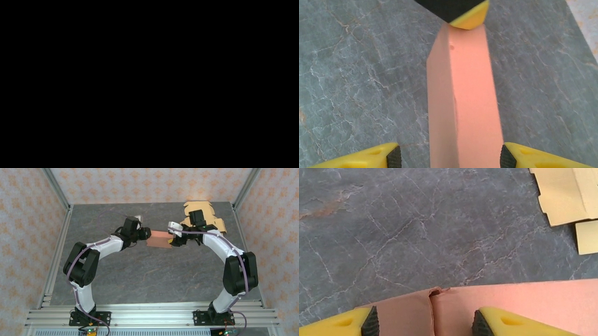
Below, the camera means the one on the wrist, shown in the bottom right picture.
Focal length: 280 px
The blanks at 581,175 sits 27.7cm from the gripper's fingertips.
